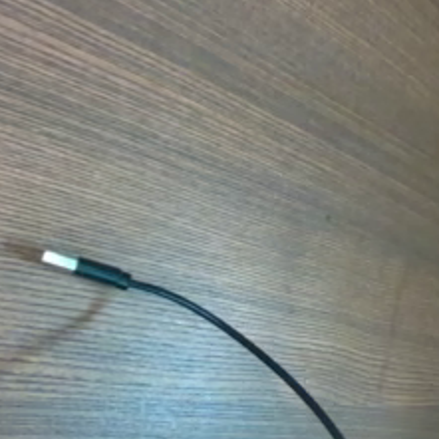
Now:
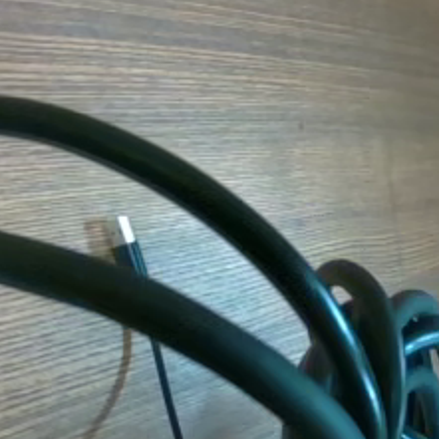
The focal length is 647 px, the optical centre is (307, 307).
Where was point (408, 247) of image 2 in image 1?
[393, 376]
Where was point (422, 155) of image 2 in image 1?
[437, 291]
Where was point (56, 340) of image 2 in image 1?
out of view
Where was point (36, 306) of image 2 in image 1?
out of view
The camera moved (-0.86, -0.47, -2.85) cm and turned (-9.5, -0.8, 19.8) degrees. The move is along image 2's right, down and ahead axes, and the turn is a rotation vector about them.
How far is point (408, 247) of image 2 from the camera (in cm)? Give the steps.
Match in image 1: (393, 376)
Lens distortion: small
With the camera's turn undone = (393, 376) rotated by (9.5, 0.8, -19.8) degrees = (402, 236)
Shift in y = 236 - 247 = -11 px
Pixels from centre = 236 - 307 = -71 px
Depth = (focal length * move down - pixels from centre * move ahead) / shift = (647 * (-0.47) - (-71) * (-2.85)) / (-11) = (-304.09 - 202.35) / (-11) = -506.44 / (-11) = 46.0 cm
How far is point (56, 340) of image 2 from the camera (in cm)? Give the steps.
Match in image 1: out of view, so can't triangulate
Estimated depth: about 27.2 cm
